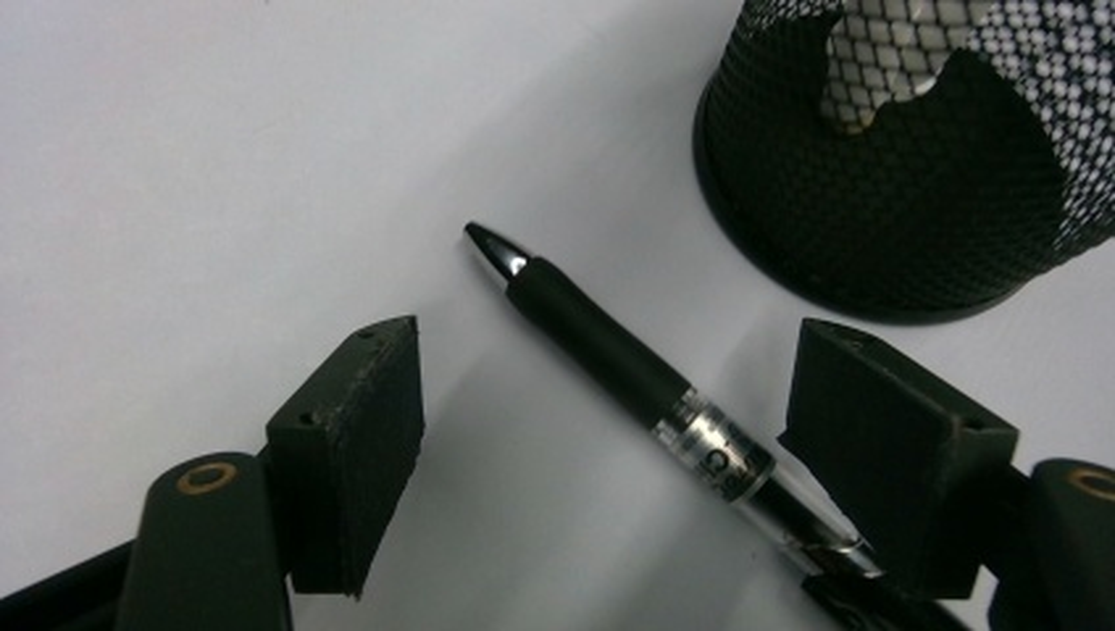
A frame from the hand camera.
Let's figure out how wide the black pen is. [millimetres]
=> 11 millimetres
Need to know how long the black pen is before moving on. [millimetres]
=> 96 millimetres
How far off is the black pen from whoever took this picture in millimetres?
=> 101 millimetres
